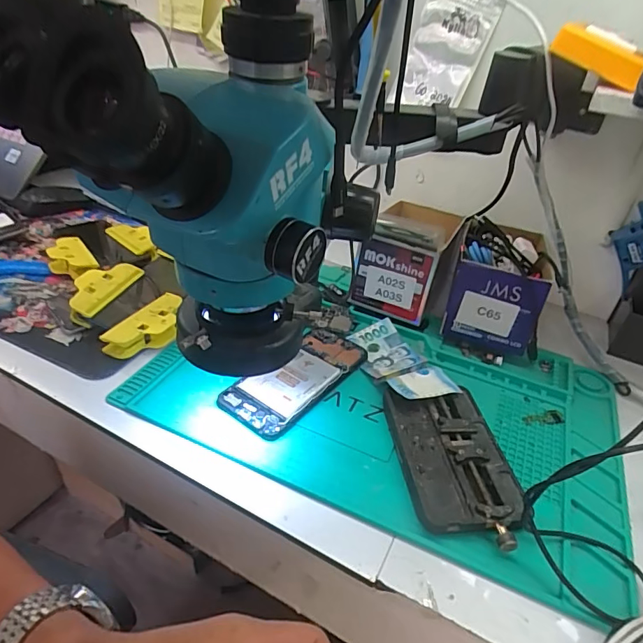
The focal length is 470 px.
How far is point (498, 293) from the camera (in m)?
0.535
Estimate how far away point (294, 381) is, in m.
0.470
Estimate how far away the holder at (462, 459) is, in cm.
40.3
